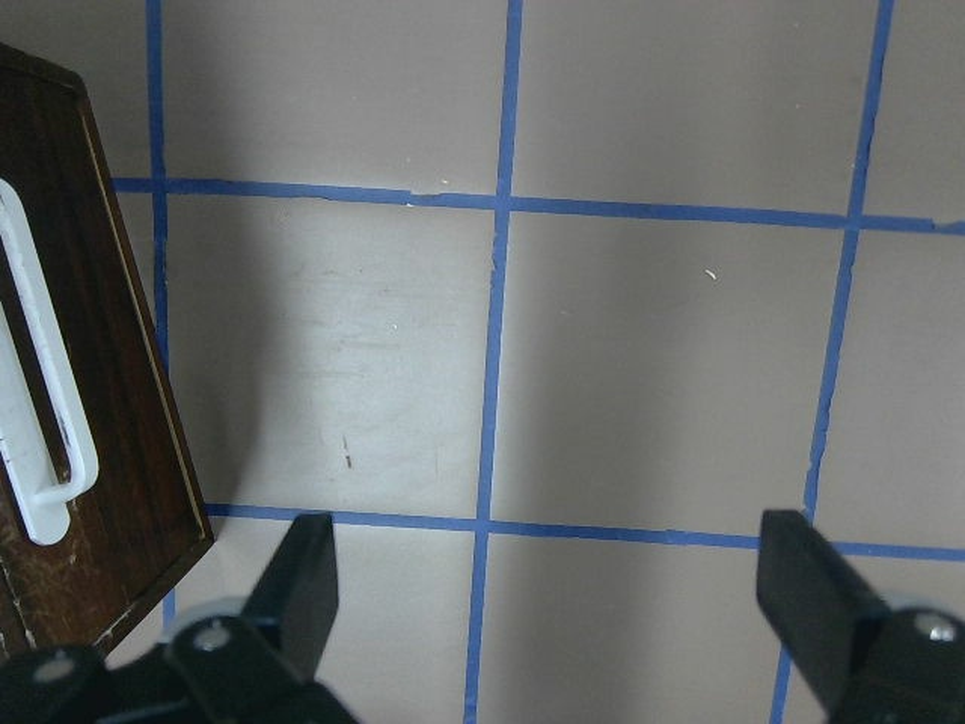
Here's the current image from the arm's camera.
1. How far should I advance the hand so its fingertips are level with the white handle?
About 0.171m.
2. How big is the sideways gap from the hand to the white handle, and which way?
Left: 0.238m.
